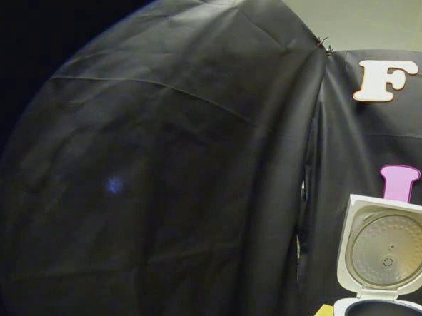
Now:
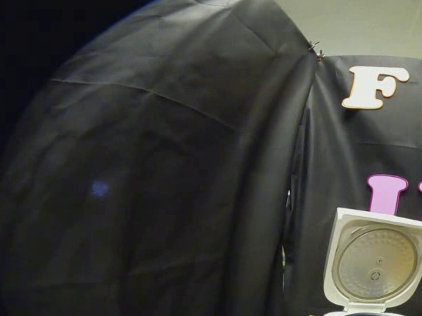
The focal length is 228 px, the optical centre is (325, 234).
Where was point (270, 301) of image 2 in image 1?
[286, 290]
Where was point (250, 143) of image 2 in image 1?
[265, 135]
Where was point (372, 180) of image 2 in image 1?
[385, 171]
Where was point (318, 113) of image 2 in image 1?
[330, 105]
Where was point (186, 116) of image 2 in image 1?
[202, 110]
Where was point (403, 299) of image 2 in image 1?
[415, 286]
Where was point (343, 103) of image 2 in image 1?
[355, 96]
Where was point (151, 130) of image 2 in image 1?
[168, 122]
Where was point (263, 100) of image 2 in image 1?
[276, 93]
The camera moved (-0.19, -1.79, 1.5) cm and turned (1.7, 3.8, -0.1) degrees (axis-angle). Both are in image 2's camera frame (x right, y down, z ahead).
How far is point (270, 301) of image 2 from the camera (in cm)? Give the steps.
Same point in image 1: (286, 290)
Lens distortion: too large to triangulate
Depth ≈ 81.4 cm
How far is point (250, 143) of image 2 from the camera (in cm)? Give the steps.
Same point in image 1: (265, 135)
Lens distortion: too large to triangulate
Depth ≈ 59.0 cm
